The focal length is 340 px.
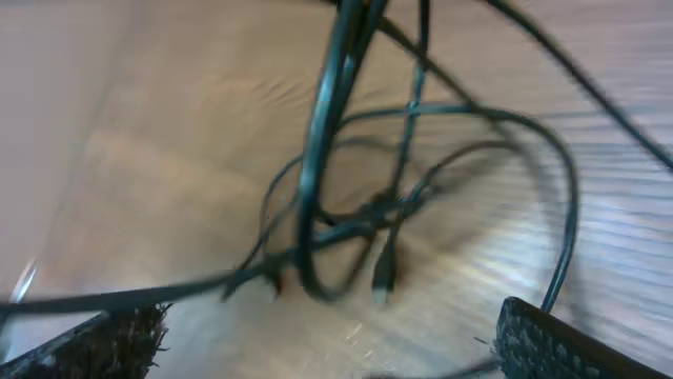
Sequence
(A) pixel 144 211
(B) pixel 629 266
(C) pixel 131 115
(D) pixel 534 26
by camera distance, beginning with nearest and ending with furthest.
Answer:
(B) pixel 629 266 → (D) pixel 534 26 → (A) pixel 144 211 → (C) pixel 131 115

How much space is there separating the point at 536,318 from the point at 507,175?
182 mm

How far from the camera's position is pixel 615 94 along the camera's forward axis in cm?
21.7

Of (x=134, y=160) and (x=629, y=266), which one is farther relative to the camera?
(x=134, y=160)

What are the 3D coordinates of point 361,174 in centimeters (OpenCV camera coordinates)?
(2.5, -1.2, 30.8)

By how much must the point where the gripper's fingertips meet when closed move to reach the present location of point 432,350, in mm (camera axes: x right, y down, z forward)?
(70, 79, 143)

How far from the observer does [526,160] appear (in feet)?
0.775

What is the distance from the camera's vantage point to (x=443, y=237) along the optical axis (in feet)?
0.831

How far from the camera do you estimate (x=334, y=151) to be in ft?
1.088

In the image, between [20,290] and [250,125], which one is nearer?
[250,125]

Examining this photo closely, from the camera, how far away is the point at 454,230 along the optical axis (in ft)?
0.822

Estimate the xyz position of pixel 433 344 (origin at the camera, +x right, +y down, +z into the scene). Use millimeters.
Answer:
(70, 110, 238)

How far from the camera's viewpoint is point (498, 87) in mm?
260

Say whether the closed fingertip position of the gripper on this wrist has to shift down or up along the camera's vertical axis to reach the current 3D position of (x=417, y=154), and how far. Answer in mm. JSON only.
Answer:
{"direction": "up", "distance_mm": 62}

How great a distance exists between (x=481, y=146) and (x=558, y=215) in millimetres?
70

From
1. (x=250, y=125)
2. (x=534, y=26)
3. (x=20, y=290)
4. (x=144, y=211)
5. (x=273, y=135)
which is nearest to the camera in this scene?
(x=534, y=26)

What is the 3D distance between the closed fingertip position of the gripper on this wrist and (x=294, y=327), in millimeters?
231

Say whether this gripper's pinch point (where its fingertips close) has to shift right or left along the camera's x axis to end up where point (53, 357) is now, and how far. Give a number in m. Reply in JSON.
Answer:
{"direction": "left", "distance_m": 0.050}

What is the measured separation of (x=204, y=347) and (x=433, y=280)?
259 millimetres

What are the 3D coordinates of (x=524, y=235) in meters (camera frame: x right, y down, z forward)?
(0.126, 0.032, 0.225)

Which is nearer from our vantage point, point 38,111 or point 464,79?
point 464,79

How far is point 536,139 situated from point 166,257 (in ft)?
1.411

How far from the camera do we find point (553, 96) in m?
0.237

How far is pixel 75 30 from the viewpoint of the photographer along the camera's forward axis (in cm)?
66.0

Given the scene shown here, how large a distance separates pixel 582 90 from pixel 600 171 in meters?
0.058

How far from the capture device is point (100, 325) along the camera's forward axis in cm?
7.2

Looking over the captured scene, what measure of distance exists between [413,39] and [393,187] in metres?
0.141
